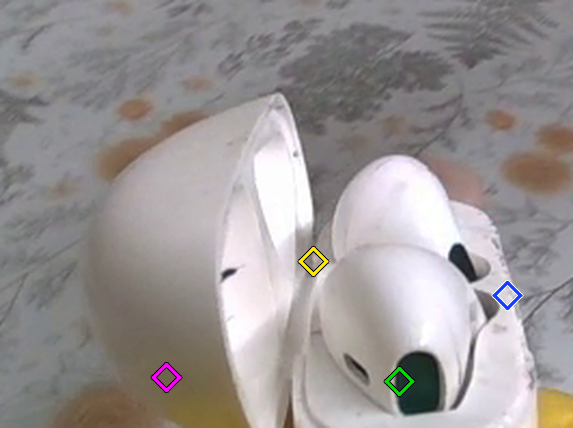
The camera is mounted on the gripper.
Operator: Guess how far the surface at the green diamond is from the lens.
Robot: 6.4 centimetres
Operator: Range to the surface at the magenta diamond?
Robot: 6.6 centimetres
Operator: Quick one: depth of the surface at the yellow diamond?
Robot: 8.5 centimetres
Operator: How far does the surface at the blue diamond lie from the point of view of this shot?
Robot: 7.9 centimetres
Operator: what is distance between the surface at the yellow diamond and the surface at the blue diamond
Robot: 1.9 centimetres
